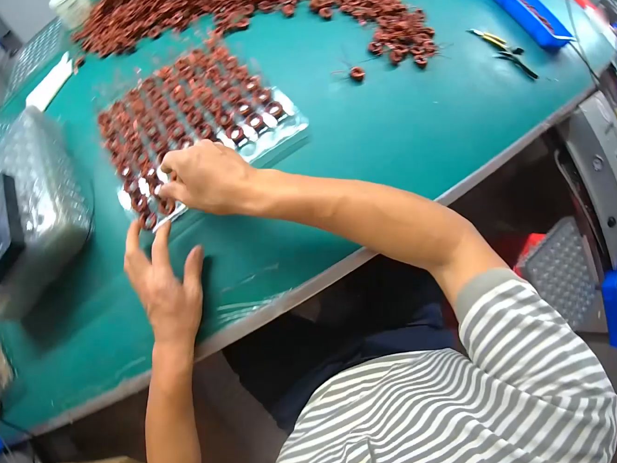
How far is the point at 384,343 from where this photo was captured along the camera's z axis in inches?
18.88

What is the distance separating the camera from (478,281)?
227mm

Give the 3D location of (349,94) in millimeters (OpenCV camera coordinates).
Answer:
(66, -221, 418)

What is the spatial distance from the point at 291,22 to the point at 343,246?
1.454 ft

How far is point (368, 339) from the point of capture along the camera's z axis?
1.595 feet

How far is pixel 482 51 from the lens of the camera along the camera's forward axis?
45.5 cm

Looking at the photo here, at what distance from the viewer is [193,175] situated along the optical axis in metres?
0.265

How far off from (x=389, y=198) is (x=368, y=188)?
2.3cm

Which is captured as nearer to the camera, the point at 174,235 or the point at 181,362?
the point at 181,362

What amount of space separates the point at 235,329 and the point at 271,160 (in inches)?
9.03

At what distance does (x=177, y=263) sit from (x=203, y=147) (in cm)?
15.0

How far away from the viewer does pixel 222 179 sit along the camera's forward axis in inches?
10.48

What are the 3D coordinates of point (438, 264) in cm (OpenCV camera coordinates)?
(13.7, 3.4, 27.7)

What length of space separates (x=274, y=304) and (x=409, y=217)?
0.630 ft

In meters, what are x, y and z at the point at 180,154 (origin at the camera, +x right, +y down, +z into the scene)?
(-0.135, -0.081, 0.273)

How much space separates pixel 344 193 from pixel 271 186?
0.238 ft

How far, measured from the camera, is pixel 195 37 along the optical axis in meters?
0.404

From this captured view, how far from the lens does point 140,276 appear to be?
0.292m

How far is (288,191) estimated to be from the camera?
0.902 ft
